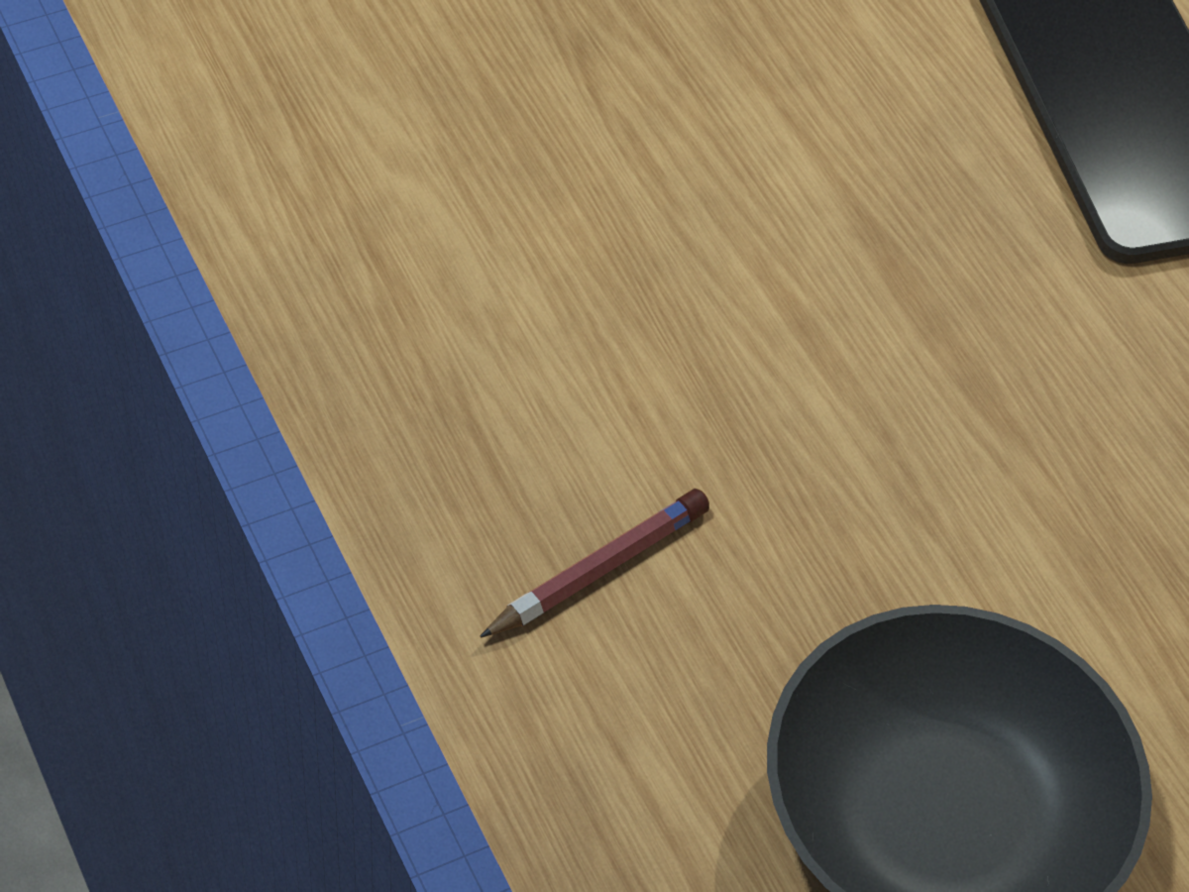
The straight-line distance between the pencil located at column 600, row 562 and the surface at column 826, row 633 is 7.4 cm.
From where the picture was taken, the pencil located at column 600, row 562 is about 79.1 cm away.
The bowl located at column 956, row 760 lies at roughly 76.3 cm from the camera.
The camera's distance to the surface at column 984, row 517 comes out to 82.0 cm.
In camera coordinates, the surface at column 826, row 633 has a depth of 79.1 cm.
